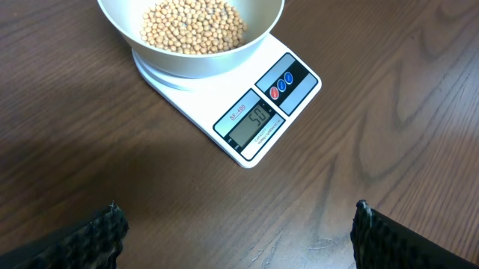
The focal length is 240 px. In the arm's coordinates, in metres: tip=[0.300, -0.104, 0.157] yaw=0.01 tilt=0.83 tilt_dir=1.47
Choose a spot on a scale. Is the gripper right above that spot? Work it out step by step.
Scale: pixel (243, 104)
Going straight down, the gripper lands at: (220, 225)
Error right in the picture ≈ 0.019 m
Error up in the picture ≈ 0.128 m
Picture right, in the arm's axes = (cos(yaw), sin(yaw)) = (cos(0.01), sin(0.01)) = (1.000, 0.010)
Picture up, in the arm's axes = (-sin(yaw), cos(yaw)) = (-0.010, 1.000)
Move = error right × picture right + error up × picture up = 0.019 × (1.000, 0.010) + 0.128 × (-0.010, 1.000) = (0.018, 0.128) m
New position = tip + move = (0.300, -0.104) + (0.018, 0.128) = (0.318, 0.024) m
Length of the move = √(0.018² + 0.128²) = 0.129 m
Lined up (within 0.02 m)? 0.129 ≥ 0.02, so no
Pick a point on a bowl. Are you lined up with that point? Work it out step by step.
Bowl: pixel (260, 11)
Going straight down, the gripper lands at: (220, 225)
Error right in the picture ≈ 0.030 m
Error up in the picture ≈ 0.212 m
Picture right, in the arm's axes = (cos(yaw), sin(yaw)) = (cos(0.01), sin(0.01)) = (1.000, 0.010)
Picture up, in the arm's axes = (-sin(yaw), cos(yaw)) = (-0.010, 1.000)
Move = error right × picture right + error up × picture up = 0.030 × (1.000, 0.010) + 0.212 × (-0.010, 1.000) = (0.028, 0.212) m
New position = tip + move = (0.300, -0.104) + (0.028, 0.212) = (0.328, 0.108) m
Length of the move = √(0.028² + 0.212²) = 0.214 m
Lined up (within 0.02 m)? 0.214 ≥ 0.02, so no
